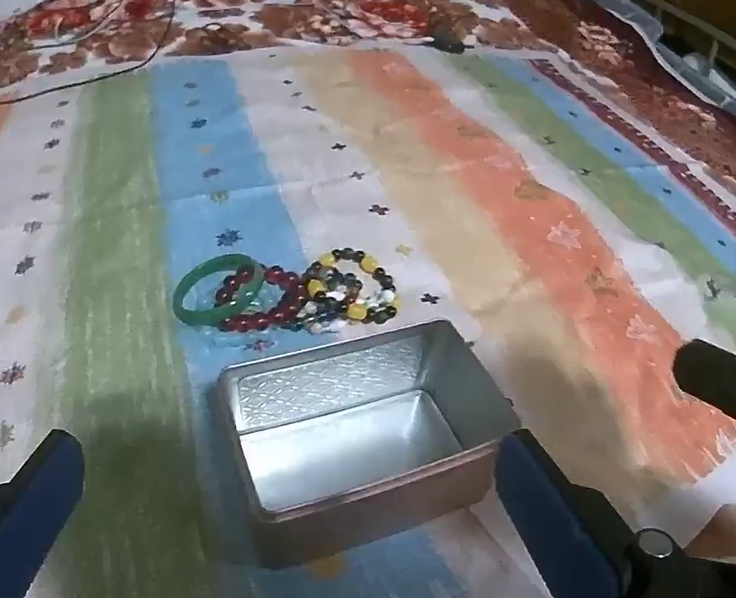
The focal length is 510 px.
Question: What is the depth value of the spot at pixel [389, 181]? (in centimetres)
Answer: 51.6cm

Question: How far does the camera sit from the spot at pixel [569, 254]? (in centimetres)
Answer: 48.2cm

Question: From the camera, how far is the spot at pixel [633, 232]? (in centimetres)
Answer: 53.7cm

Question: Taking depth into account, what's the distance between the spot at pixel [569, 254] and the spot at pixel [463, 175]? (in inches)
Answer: 5.9in

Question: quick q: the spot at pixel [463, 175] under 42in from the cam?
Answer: yes

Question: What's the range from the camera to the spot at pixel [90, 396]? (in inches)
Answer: 11.6in

